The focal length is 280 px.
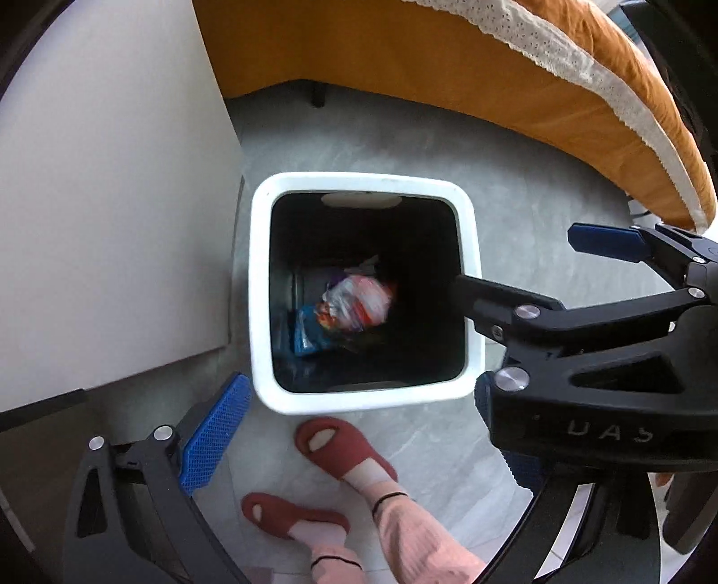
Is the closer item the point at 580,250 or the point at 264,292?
the point at 580,250

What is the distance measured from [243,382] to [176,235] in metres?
0.208

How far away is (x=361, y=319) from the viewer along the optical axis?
34.7cm

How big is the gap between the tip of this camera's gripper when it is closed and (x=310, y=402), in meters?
0.108

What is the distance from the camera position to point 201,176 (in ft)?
0.860

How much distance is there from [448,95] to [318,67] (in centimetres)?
25.2

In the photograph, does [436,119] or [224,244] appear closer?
[224,244]

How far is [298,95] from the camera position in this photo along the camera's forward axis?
1.743 ft

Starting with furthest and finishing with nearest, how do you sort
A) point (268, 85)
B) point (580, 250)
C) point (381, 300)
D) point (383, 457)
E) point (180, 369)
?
point (383, 457), point (180, 369), point (268, 85), point (381, 300), point (580, 250)

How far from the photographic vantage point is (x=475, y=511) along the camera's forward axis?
53.9cm

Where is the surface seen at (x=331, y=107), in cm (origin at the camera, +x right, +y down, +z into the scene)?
(-6.6, -46.2, 54.3)

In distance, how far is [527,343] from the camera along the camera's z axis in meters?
0.066

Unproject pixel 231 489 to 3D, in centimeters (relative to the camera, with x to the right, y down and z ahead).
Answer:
(-28.2, 41.6, 45.4)

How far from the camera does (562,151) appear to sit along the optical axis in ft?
2.208

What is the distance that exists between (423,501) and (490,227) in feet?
2.209

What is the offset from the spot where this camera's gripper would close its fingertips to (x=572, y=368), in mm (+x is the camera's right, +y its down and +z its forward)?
(51, -19, -80)

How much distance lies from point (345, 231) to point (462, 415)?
467 mm

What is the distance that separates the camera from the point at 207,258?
324 mm

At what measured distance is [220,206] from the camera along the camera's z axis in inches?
13.71

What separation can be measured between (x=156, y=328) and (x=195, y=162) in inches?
7.16

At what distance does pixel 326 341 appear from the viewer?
17.06 inches

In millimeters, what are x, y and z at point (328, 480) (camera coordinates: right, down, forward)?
(-66, 379, 492)

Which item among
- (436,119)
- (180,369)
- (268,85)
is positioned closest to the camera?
(268,85)

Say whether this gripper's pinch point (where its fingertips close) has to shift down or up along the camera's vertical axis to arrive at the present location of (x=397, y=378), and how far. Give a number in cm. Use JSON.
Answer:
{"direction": "down", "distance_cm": 4.6}

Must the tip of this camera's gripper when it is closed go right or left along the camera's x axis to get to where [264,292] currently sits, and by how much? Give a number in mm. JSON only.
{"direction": "left", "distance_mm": 76}

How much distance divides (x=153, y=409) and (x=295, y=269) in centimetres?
44.2
